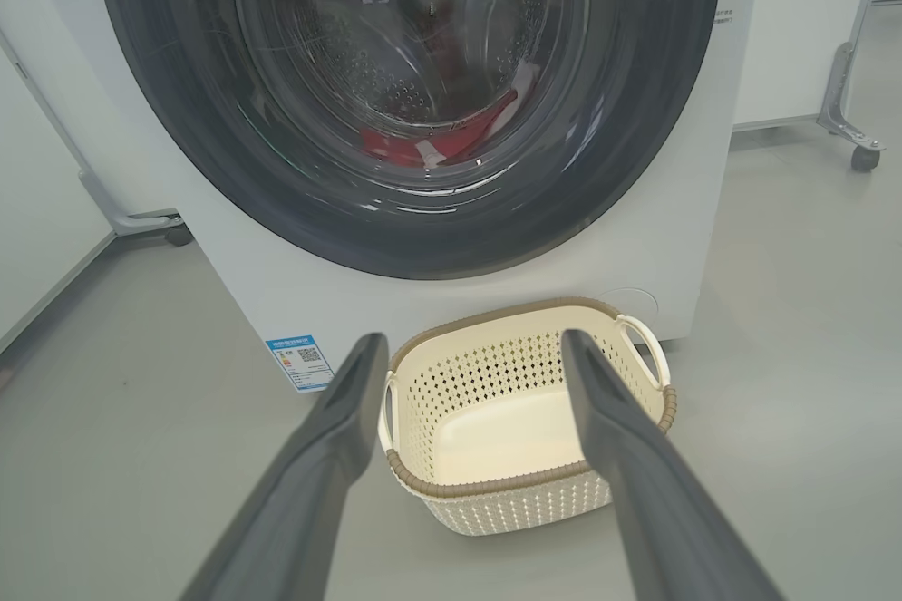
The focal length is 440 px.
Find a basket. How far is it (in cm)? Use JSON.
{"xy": [478, 434], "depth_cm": 55.0}
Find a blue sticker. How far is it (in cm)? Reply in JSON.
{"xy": [296, 350], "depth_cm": 59.5}
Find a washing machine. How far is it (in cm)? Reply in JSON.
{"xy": [429, 119], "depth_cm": 46.7}
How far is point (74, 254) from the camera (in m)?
0.946
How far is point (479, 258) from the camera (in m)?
0.462
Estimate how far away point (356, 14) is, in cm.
40.1
